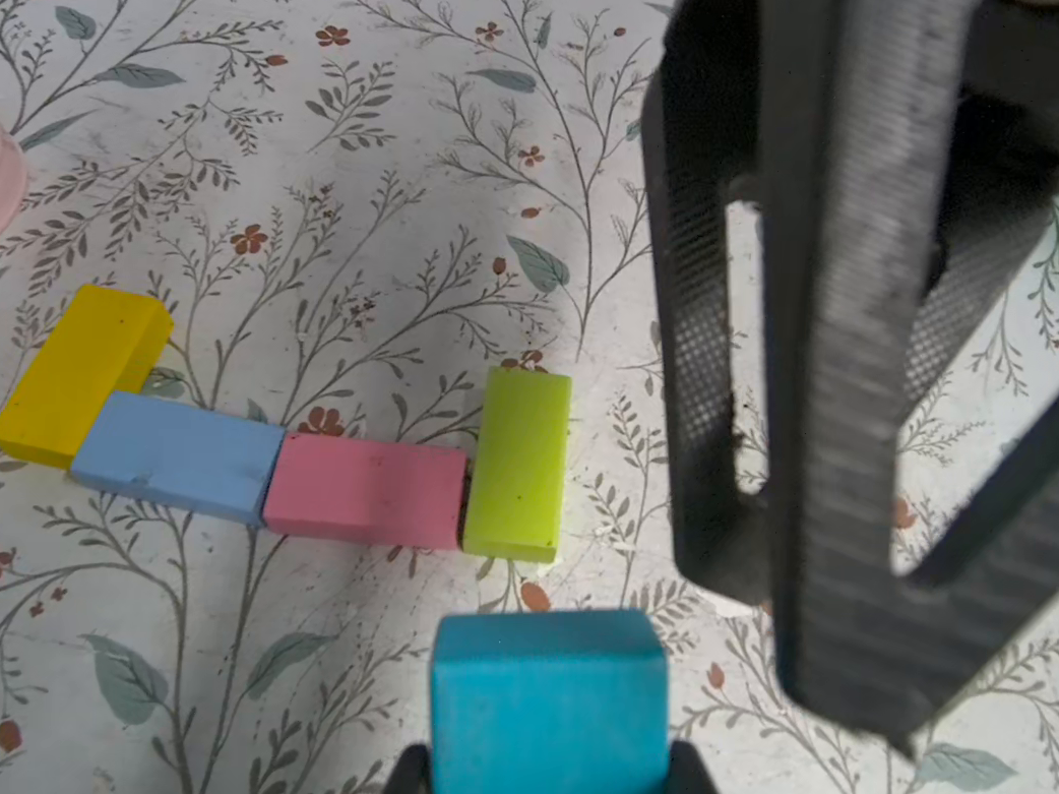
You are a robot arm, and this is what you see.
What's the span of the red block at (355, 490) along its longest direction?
6.1cm.
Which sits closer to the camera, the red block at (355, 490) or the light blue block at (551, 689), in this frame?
The light blue block.
